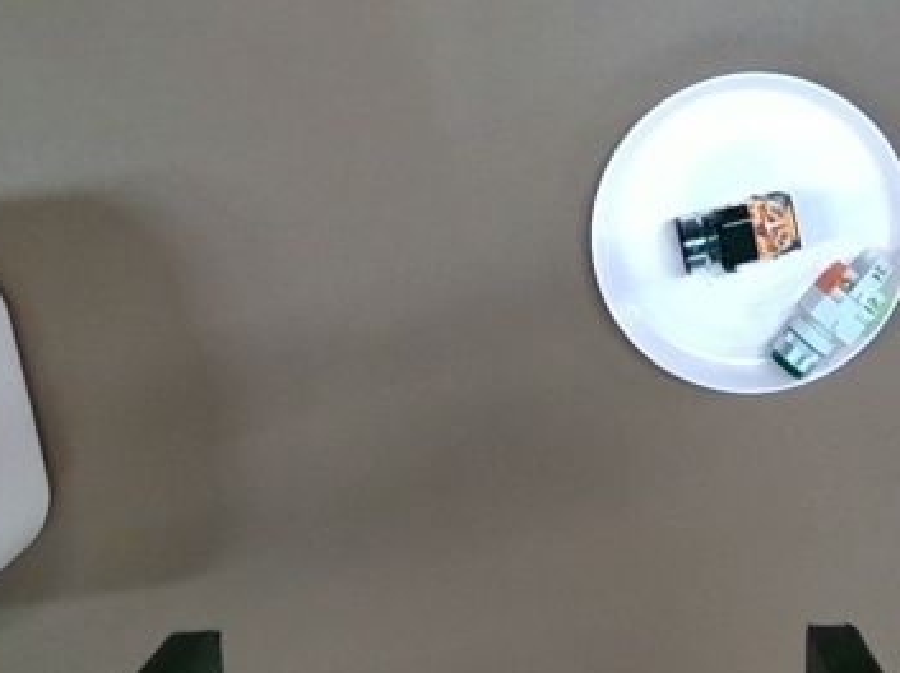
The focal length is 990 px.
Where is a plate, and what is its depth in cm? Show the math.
Pixel: (730, 141)
Opposite edges: (637, 349), (868, 118)
Size in pixels = √((868 - 637)² + (349 - 118)²) = 327 px
Physical size ≈ 18.6 cm
Depth = focal length · physical size / size in pixels = 990 · 18.6 / 327 = 56.3 cm
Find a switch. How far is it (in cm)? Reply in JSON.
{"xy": [834, 309], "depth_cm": 55.4}
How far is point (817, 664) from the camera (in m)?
0.144
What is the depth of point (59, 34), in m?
0.582
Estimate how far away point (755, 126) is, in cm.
56.8
